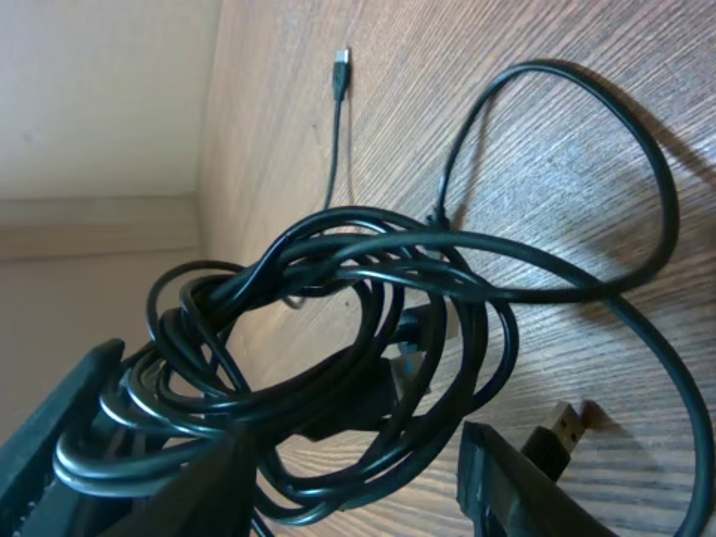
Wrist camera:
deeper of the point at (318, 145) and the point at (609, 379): the point at (318, 145)
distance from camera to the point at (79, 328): 787 mm
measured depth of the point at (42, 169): 765 mm
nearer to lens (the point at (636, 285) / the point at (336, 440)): the point at (636, 285)
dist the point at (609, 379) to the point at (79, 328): 834 mm
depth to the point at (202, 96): 700 mm
